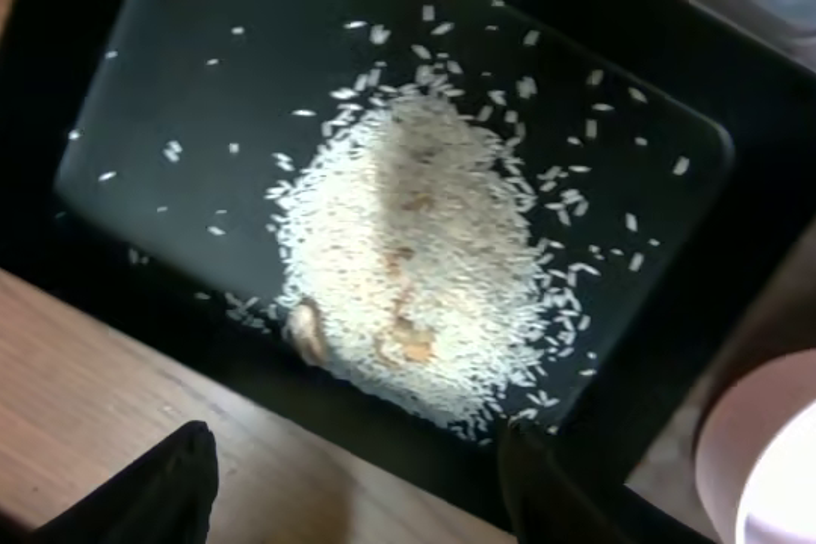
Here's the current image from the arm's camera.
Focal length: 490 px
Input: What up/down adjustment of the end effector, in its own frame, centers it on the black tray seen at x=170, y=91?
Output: up 5.1 cm
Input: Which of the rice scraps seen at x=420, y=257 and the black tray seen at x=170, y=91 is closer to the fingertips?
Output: the rice scraps
